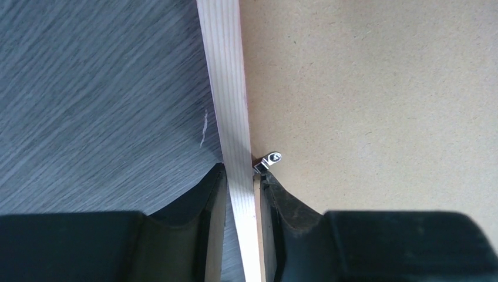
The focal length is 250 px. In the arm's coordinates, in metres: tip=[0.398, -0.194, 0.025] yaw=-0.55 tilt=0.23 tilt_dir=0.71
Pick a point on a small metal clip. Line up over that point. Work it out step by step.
Small metal clip: pixel (272, 158)
Where the gripper would land: (243, 172)
Gap right in the picture ≈ 0.017 m
Gap up in the picture ≈ 0.006 m
Picture right, in the arm's axes = (cos(yaw), sin(yaw)) = (cos(-0.55), sin(-0.55)) = (0.853, -0.523)
Picture up, in the arm's axes = (-sin(yaw), cos(yaw)) = (0.523, 0.853)
Move = gap right × picture right + gap up × picture up = 0.017 × (0.853, -0.523) + 0.006 × (0.523, 0.853) = (0.018, -0.004) m
New position = tip + move = (0.398, -0.194) + (0.018, -0.004) = (0.416, -0.198) m
Length of the move = √(0.018² + (-0.004)²) = 0.018 m
Lined up already (within 0.02 m)? 0.018 < 0.02, so yes
